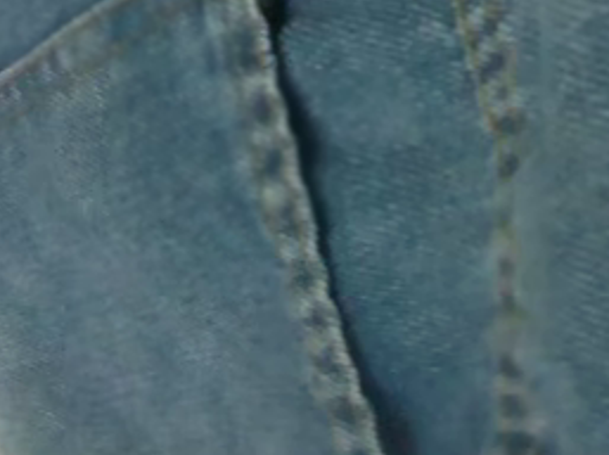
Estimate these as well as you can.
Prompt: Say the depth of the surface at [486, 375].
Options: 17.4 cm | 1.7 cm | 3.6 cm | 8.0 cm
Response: 17.4 cm

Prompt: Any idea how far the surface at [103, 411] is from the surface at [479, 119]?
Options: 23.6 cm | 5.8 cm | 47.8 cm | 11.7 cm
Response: 11.7 cm

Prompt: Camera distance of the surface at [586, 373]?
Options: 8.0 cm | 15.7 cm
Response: 15.7 cm

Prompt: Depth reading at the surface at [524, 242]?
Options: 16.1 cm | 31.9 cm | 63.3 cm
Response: 16.1 cm

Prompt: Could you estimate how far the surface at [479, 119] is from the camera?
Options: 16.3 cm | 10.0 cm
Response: 16.3 cm

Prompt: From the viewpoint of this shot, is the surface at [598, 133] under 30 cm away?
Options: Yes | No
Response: Yes

